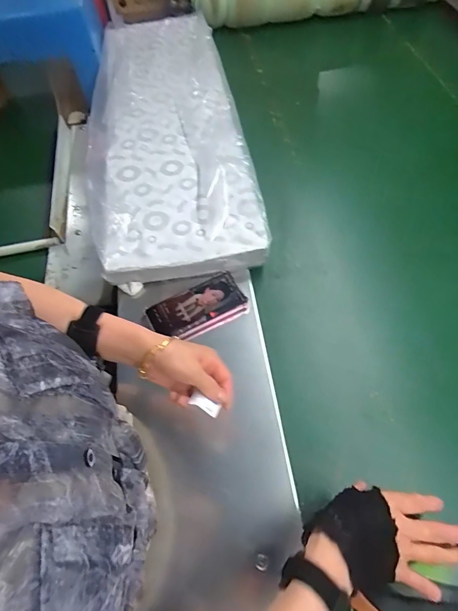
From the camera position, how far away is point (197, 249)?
2.108 feet

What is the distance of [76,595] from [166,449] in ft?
1.655

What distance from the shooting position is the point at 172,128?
0.804 m

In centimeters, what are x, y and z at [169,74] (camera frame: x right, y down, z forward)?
(-14.7, -57.4, 91.5)

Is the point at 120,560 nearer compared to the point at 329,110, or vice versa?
the point at 120,560

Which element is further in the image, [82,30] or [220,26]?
[220,26]

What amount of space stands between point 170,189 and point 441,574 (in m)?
0.694

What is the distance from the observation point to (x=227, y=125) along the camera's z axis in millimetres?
803

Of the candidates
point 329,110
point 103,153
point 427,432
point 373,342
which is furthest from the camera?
point 329,110

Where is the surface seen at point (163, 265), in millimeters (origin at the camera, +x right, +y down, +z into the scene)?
(-110, -68, 619)

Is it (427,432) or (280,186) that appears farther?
(280,186)

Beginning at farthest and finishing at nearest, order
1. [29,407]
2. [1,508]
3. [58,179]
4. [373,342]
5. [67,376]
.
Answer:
[58,179]
[373,342]
[67,376]
[29,407]
[1,508]

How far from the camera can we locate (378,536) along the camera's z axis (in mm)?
361

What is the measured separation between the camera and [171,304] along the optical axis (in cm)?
61.9

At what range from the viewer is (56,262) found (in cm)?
78.8

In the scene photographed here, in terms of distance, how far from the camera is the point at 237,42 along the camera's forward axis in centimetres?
110.4

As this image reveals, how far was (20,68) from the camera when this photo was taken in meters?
1.047

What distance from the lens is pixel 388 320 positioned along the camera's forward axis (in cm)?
70.8

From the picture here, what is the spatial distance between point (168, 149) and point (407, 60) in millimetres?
729

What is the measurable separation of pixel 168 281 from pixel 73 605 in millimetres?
511

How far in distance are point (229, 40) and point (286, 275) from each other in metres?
0.856

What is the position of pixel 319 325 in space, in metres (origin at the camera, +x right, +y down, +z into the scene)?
(0.171, 0.038, 0.692)

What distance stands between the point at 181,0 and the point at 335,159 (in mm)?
666
